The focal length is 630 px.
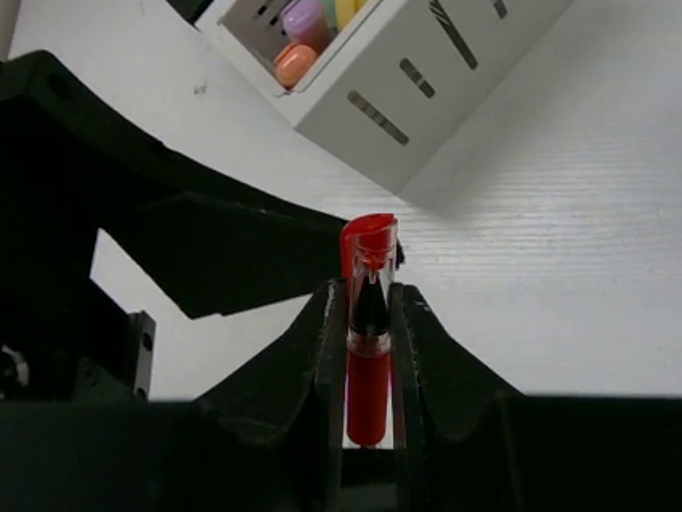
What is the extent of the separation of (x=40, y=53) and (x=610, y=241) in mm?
302

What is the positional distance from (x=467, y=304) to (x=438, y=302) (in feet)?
0.061

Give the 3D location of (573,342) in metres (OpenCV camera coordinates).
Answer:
(0.130, 0.048, 0.352)

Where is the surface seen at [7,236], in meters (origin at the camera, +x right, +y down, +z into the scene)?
(-0.075, -0.005, 0.145)

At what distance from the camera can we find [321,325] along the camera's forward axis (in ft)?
0.378

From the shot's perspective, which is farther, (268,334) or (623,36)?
(268,334)

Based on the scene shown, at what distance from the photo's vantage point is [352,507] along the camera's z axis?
158mm

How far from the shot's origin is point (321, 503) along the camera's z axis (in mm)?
94

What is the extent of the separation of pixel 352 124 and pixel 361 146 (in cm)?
2.3

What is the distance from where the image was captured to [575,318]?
35.3cm

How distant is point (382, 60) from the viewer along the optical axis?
12.46 inches

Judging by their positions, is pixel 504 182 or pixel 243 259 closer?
pixel 243 259

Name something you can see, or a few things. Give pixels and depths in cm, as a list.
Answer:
- red pen (368, 366): 14.3 cm
- white box (454, 37): 33.9 cm

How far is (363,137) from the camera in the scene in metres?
0.354

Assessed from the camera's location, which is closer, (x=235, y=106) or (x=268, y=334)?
(x=268, y=334)

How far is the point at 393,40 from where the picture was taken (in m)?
0.311

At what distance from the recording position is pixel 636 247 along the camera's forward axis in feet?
1.128

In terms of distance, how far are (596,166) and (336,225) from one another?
0.232 meters
